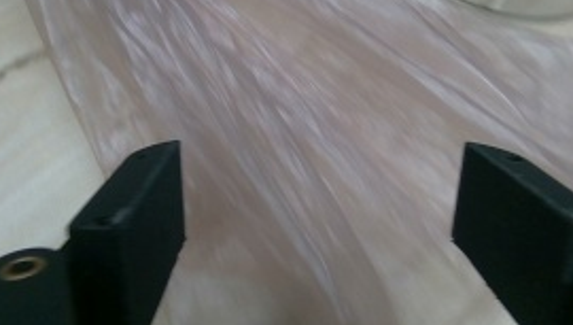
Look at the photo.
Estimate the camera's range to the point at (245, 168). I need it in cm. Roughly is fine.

17cm

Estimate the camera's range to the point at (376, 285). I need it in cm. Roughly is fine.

16cm

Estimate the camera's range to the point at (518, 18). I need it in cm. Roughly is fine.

21cm

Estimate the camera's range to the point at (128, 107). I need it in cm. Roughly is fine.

17cm

